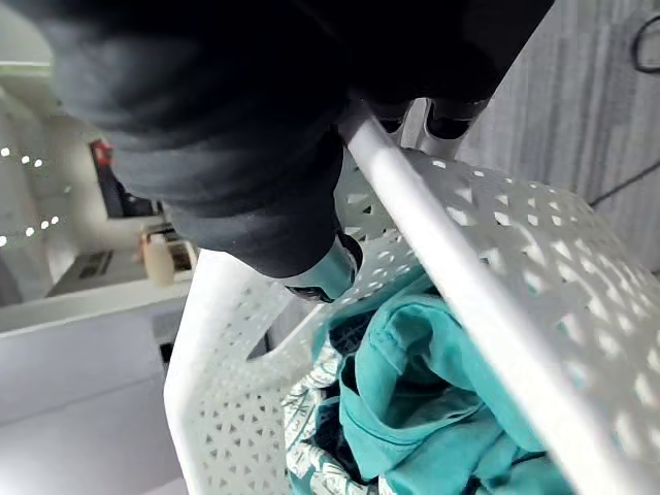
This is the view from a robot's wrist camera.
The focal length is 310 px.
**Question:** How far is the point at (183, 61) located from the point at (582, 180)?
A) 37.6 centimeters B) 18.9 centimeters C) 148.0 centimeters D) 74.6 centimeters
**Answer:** D)

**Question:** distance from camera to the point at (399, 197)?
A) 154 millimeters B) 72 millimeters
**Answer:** B)

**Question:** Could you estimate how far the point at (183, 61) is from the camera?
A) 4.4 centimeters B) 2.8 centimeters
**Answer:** A)

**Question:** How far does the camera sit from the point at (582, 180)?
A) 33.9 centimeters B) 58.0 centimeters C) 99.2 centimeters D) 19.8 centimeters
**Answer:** B)

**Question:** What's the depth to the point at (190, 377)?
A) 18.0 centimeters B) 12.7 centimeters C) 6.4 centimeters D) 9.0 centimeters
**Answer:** A)

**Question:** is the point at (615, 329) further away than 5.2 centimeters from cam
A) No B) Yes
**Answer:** B)

